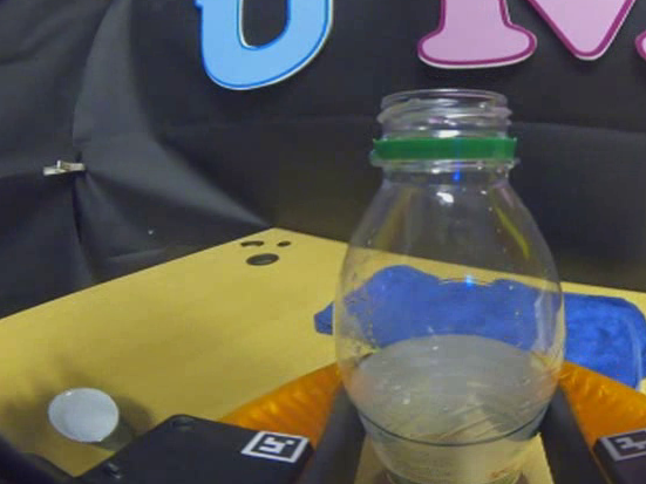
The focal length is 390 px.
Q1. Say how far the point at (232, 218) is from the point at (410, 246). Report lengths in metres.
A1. 0.687 metres

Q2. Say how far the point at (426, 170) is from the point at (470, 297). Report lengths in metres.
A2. 0.034 metres

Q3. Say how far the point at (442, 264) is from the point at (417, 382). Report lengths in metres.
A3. 0.034 metres

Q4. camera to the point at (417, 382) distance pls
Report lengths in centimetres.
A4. Close to 8.6 centimetres.

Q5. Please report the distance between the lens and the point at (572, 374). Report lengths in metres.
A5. Estimated at 0.101 metres.

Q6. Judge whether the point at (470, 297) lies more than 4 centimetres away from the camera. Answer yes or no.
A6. yes

